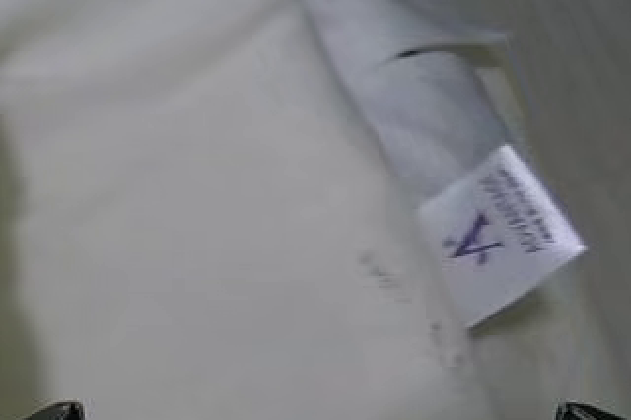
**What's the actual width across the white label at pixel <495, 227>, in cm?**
Around 3.5 cm

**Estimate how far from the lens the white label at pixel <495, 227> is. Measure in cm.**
Around 22.3 cm

